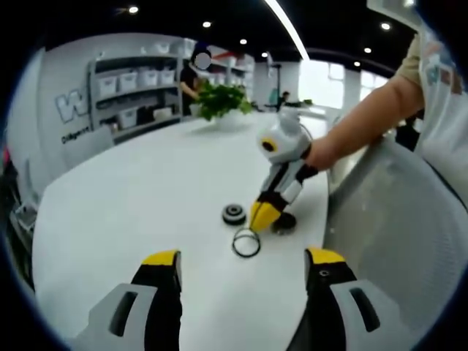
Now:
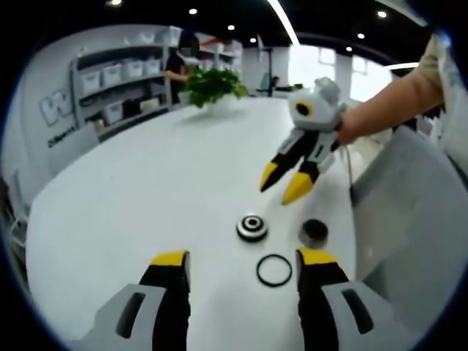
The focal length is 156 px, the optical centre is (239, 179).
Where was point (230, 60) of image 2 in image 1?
[242, 74]
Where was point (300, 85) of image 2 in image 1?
[309, 101]
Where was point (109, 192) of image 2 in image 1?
[124, 185]
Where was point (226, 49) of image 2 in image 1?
[238, 63]
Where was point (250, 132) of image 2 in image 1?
[250, 145]
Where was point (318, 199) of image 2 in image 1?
[296, 200]
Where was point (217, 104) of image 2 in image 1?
[224, 119]
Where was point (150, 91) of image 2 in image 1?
[163, 100]
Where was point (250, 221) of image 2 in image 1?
[232, 209]
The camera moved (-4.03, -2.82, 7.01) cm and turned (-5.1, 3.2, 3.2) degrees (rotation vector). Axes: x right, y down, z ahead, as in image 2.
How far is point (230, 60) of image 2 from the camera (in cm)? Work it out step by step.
Same point in image 1: (242, 74)
Lens distortion: too large to triangulate
Depth by eye ~ 316.2 cm
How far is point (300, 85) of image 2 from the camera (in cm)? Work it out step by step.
Same point in image 1: (309, 101)
Lens distortion: too large to triangulate
Depth by eye ~ 339.6 cm
